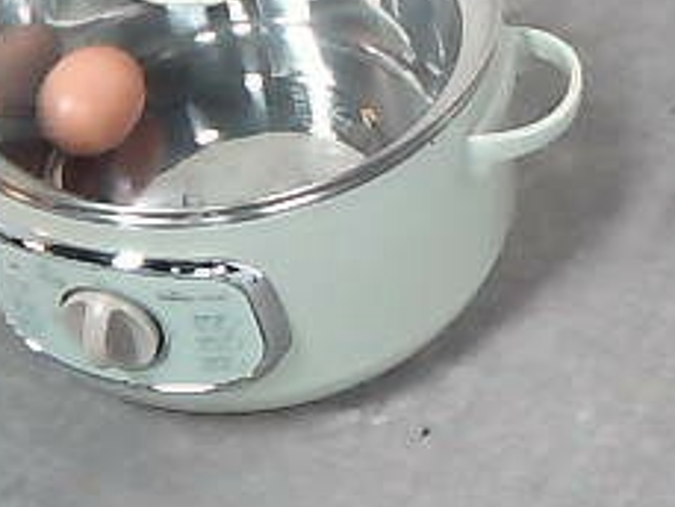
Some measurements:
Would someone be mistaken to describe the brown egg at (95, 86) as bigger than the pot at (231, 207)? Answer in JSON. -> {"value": "yes"}
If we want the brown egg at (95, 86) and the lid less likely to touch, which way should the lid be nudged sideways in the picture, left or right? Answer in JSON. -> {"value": "right"}
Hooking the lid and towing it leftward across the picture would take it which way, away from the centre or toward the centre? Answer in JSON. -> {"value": "away from the centre"}
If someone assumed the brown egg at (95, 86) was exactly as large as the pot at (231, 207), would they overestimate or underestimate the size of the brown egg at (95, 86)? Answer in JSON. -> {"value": "overestimate"}
